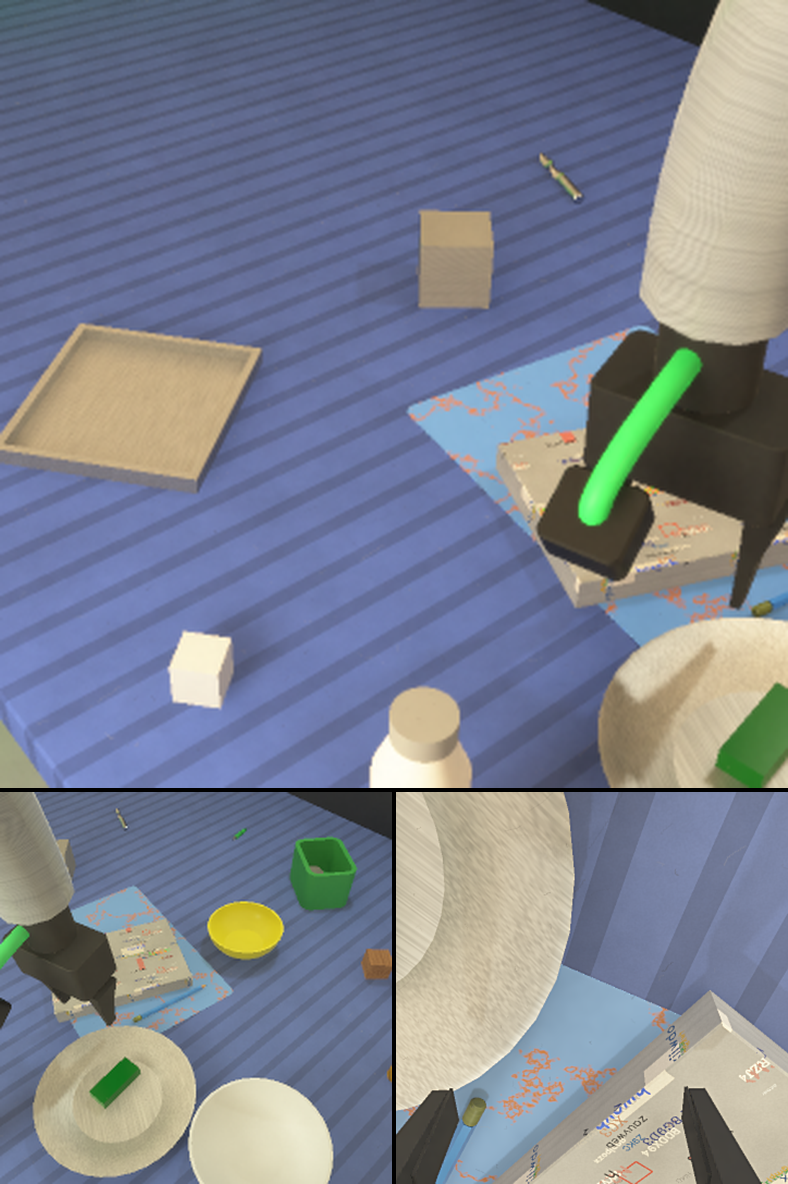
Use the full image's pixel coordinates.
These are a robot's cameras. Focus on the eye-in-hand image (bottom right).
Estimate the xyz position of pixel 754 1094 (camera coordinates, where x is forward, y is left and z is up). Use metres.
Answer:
(0.157, -0.057, -0.037)

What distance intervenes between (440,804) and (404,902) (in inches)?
1.35

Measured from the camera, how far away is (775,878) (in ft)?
0.465

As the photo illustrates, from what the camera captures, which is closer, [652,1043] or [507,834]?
[507,834]

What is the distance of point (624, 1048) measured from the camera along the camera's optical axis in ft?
0.578

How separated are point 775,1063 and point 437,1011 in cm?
11.6

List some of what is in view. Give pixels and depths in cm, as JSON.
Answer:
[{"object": "pencil", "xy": [461, 1137], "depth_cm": 19.4}, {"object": "plate", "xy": [429, 953], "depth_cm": 15.3}]

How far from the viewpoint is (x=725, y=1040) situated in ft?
0.480

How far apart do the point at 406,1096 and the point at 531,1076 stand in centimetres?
4.7

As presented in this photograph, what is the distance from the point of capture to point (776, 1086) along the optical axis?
6.12 inches

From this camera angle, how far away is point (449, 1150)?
19.9cm

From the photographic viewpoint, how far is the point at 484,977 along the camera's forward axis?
0.148 m

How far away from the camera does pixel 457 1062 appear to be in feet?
0.525

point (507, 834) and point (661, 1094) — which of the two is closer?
point (507, 834)

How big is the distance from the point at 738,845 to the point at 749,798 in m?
0.013

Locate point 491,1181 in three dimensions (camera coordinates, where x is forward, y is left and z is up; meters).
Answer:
(0.219, 0.049, -0.093)

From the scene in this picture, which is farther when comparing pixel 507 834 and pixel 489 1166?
pixel 489 1166

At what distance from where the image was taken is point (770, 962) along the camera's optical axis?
0.156m
